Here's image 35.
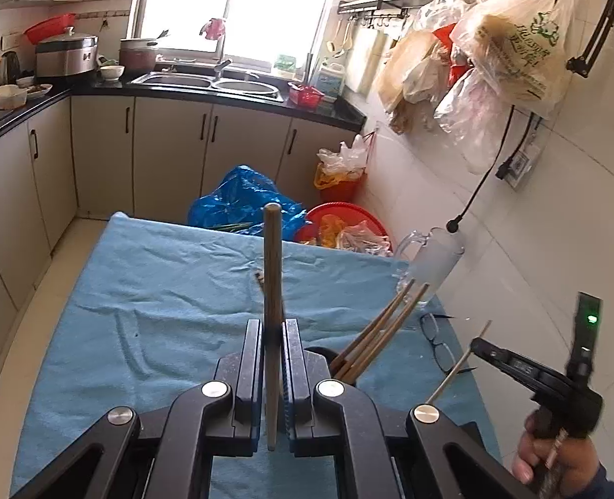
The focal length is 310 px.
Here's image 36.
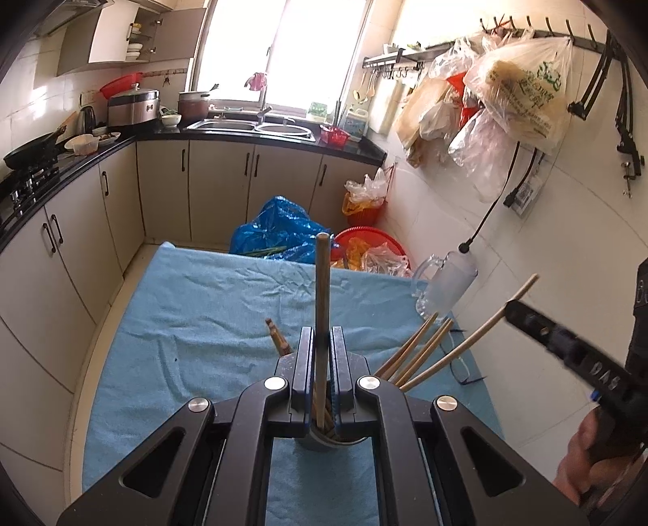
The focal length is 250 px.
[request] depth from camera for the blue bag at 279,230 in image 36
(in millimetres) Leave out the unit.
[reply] 850
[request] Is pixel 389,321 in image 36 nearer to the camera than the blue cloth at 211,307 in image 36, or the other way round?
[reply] blue cloth at 211,307 in image 36
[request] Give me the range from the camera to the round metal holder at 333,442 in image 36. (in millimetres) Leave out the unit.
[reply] 212
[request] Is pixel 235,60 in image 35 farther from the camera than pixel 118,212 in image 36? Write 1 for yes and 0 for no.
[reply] 1
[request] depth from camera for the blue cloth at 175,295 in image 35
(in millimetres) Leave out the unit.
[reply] 435
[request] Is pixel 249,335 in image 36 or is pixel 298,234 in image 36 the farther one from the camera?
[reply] pixel 298,234 in image 36
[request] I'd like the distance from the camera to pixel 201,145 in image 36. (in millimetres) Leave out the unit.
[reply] 1081
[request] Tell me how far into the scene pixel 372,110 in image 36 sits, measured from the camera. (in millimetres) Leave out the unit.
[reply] 1366
